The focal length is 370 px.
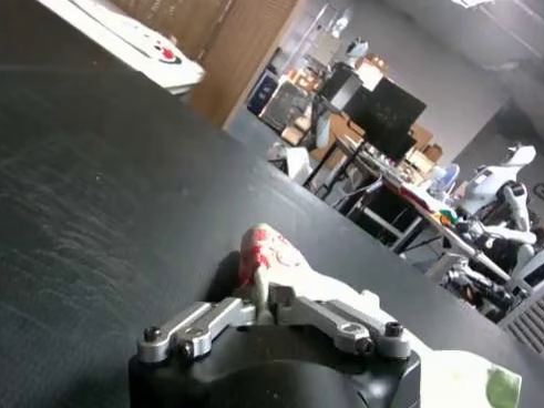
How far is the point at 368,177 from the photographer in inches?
92.22

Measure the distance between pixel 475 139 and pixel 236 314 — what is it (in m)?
8.206

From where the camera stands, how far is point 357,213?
13.714ft

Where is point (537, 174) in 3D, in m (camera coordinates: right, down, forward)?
(5.125, -0.566, 7.347)

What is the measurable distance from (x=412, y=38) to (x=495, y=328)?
23.900ft

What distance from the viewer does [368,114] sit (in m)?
2.275

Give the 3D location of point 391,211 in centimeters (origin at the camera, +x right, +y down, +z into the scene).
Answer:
(128.8, 7.9, 403.9)

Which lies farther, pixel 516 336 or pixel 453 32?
pixel 453 32

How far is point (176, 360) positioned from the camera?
0.147m

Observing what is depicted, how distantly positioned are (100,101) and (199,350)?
1.069ft

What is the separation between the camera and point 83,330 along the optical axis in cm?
15.6

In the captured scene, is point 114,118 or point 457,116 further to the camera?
point 457,116

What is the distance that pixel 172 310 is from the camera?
0.203 meters

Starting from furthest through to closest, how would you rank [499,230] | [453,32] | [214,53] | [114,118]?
[453,32] → [499,230] → [214,53] → [114,118]

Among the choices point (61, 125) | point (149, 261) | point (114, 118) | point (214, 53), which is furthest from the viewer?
point (214, 53)

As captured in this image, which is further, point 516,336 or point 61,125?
point 516,336

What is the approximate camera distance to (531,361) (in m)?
0.653

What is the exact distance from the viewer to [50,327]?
147 millimetres

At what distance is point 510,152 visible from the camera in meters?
2.701

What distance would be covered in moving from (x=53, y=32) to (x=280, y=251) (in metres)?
0.446

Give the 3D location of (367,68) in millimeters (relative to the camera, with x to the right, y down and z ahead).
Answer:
(1770, -2535, 6942)

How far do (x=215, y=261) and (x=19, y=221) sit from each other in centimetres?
13.3

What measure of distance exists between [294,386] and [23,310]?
0.114 m
